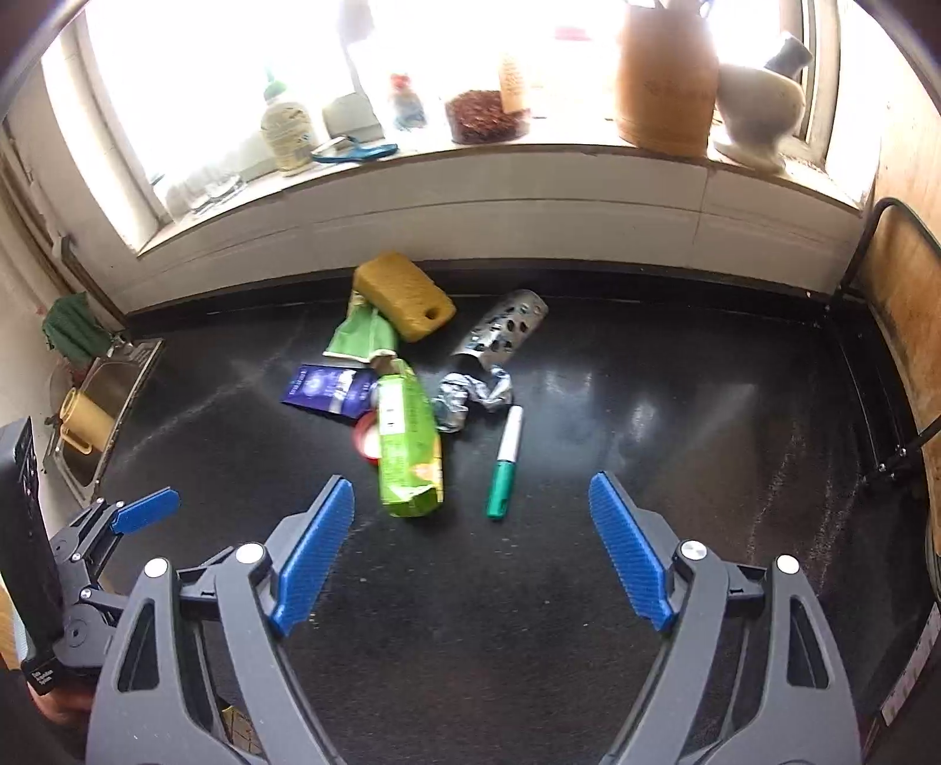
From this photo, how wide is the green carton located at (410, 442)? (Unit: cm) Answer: In reality, the green carton located at (410, 442) is 4.4 cm wide.
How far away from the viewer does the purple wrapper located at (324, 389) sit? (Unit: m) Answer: Seen from the camera, the purple wrapper located at (324, 389) lies at a depth of 0.355 m.
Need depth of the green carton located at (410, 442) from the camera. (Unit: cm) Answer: The green carton located at (410, 442) appears at a camera distance of 25.5 cm.
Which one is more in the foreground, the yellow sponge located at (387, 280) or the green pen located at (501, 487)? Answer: Of the two, the yellow sponge located at (387, 280) and the green pen located at (501, 487), the one nearest the camera is the green pen.
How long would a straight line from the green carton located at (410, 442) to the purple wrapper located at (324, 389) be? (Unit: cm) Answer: From the green carton located at (410, 442) to the purple wrapper located at (324, 389) it is 15.2 cm.
